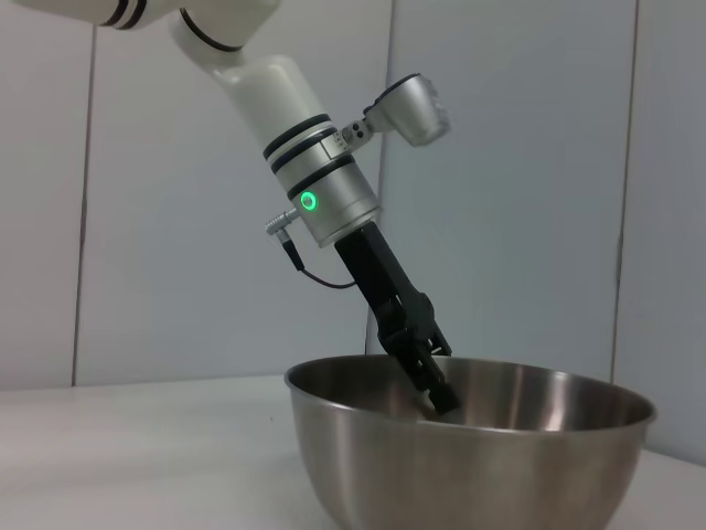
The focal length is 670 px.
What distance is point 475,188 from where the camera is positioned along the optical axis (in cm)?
84.9

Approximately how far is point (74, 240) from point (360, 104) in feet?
1.41

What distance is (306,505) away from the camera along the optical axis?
446mm

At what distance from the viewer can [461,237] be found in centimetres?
86.8

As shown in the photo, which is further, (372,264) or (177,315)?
(177,315)

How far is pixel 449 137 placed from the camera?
0.89 m

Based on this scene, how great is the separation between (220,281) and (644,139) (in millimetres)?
516

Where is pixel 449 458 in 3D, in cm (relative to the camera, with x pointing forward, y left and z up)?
(30.5, -4.1, -8.8)

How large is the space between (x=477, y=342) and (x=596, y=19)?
0.40 m

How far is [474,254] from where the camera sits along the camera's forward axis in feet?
2.79

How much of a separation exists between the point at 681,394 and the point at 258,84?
0.48 m

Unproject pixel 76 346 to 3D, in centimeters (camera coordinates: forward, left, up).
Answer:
(75.7, 31.9, -9.0)

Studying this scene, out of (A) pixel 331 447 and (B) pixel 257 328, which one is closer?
(A) pixel 331 447

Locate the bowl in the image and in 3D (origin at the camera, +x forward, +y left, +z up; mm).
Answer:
(473, 464), at (303, -51, -89)

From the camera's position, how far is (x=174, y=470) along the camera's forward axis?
49.4 cm

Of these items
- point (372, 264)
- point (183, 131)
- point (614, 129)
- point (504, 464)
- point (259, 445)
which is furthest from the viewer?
point (183, 131)

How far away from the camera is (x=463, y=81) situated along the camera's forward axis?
0.87m

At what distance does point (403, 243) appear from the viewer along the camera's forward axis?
3.139 feet
